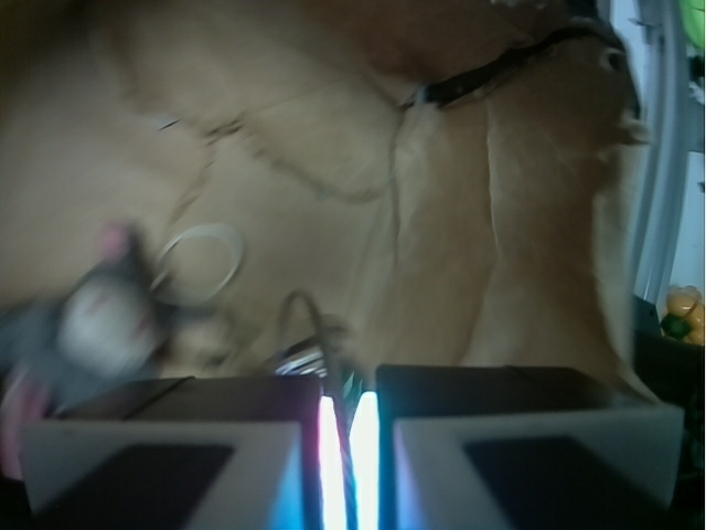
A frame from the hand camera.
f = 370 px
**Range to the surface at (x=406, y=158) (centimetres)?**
18 cm

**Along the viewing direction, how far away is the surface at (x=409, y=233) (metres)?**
0.19 m

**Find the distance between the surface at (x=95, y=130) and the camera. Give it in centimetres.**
15 cm

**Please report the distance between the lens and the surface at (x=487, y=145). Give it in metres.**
0.14 m

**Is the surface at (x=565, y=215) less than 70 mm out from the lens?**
no

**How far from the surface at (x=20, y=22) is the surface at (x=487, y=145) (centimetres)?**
19 cm

